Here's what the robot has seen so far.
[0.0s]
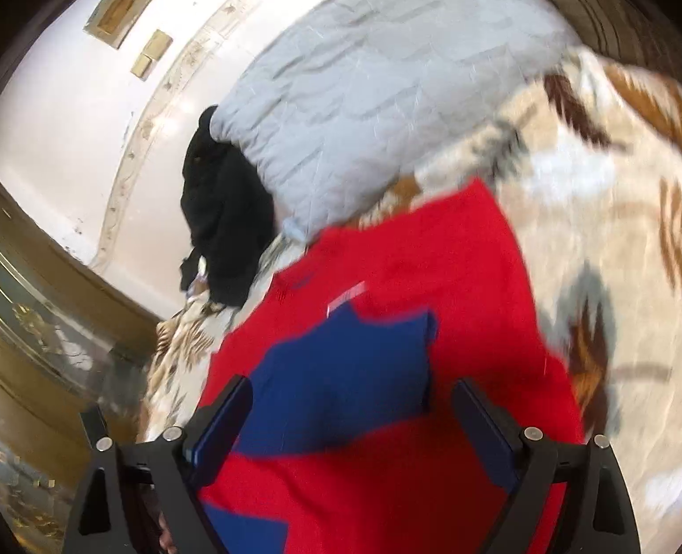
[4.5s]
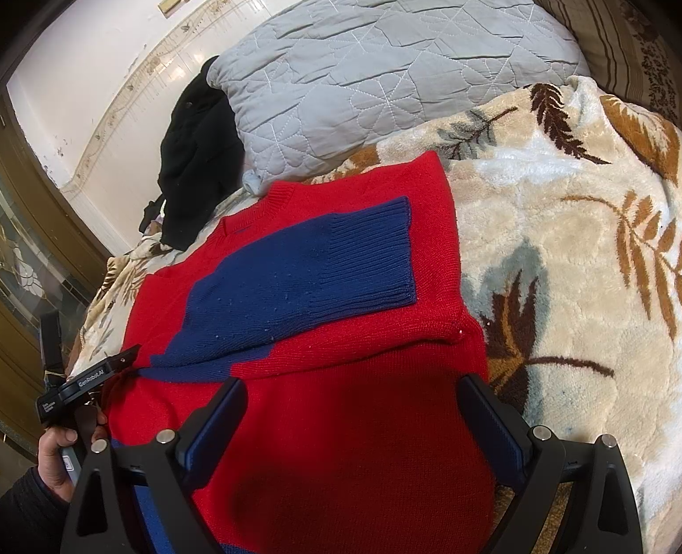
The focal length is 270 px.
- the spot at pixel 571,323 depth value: 3.3in.
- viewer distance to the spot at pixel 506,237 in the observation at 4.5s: 5.2in.
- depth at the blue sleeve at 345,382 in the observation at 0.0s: 7.5in.
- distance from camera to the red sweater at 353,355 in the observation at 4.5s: 5.0in.
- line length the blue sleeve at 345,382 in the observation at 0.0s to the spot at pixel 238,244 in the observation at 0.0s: 14.5in.
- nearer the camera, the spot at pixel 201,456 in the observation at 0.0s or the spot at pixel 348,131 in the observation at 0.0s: The spot at pixel 201,456 in the observation at 0.0s.
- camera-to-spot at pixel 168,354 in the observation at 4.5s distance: 7.4in.
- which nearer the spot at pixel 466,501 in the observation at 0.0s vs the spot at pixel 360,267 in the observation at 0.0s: The spot at pixel 466,501 in the observation at 0.0s.
